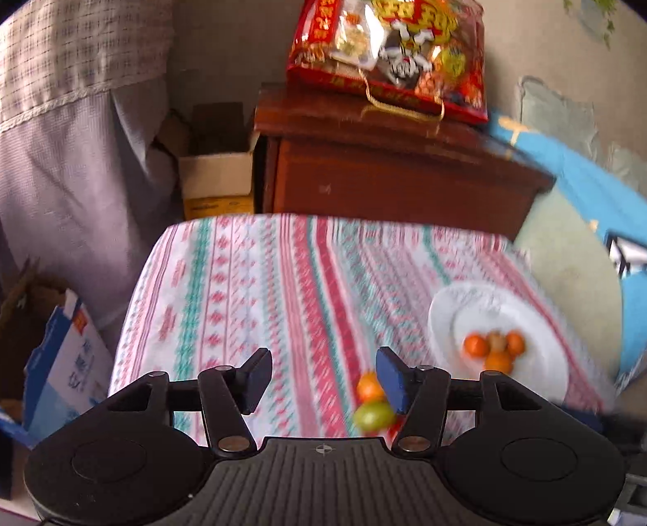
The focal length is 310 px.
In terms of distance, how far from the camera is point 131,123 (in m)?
0.348

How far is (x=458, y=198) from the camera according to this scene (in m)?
0.442

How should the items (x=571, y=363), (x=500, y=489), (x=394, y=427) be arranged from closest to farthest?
(x=500, y=489) → (x=394, y=427) → (x=571, y=363)

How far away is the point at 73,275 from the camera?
0.390m

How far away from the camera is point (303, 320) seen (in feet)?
1.027

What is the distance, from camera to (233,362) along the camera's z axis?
0.258 metres

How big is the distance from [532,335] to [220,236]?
1.449ft

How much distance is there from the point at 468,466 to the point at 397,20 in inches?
24.20

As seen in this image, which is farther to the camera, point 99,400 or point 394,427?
point 99,400

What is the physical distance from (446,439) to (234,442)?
24.1cm

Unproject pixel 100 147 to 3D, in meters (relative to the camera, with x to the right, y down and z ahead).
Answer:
(-0.314, -0.169, 0.327)

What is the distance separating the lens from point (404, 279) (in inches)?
15.28

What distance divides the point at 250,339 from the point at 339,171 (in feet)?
0.775

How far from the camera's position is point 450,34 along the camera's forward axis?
17.01 inches

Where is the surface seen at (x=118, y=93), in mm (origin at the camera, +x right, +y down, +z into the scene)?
(-287, -244, 312)

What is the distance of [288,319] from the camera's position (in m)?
0.310

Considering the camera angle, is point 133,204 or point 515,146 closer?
point 133,204

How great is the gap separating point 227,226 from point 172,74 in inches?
20.17

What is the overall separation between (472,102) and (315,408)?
61.9 cm

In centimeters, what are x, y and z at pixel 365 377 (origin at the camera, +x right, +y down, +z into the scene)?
(3.6, 9.8, 25.0)

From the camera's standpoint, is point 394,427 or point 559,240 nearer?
point 394,427

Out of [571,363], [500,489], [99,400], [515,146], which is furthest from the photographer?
[515,146]

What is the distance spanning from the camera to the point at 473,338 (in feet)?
0.965
